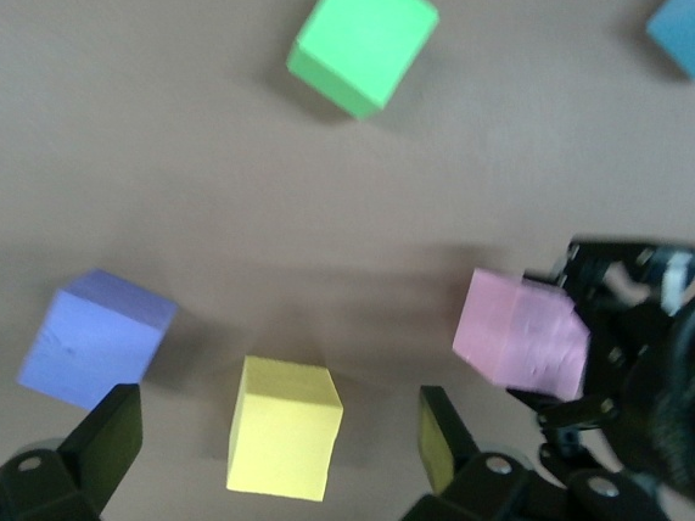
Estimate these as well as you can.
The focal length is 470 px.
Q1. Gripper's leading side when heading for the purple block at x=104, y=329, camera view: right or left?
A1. left

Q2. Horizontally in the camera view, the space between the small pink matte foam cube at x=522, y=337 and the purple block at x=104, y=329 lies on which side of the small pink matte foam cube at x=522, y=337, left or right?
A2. left

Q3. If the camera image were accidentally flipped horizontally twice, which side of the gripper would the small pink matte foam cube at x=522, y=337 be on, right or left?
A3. right

